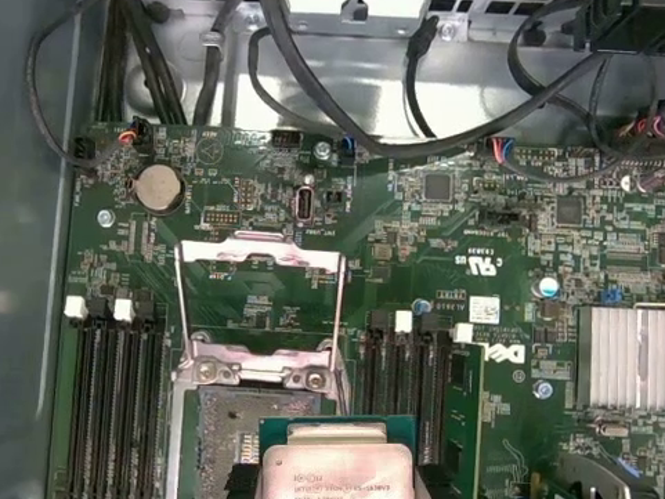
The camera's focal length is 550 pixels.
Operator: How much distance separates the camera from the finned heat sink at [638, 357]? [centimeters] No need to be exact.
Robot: 23 cm
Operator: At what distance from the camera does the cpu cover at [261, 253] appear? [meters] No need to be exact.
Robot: 0.24 m
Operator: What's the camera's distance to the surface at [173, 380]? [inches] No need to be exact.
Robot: 9 in
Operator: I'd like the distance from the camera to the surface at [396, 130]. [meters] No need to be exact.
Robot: 0.26 m
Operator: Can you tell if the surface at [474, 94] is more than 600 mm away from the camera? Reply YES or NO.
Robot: NO
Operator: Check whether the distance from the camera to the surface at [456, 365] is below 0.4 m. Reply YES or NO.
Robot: YES
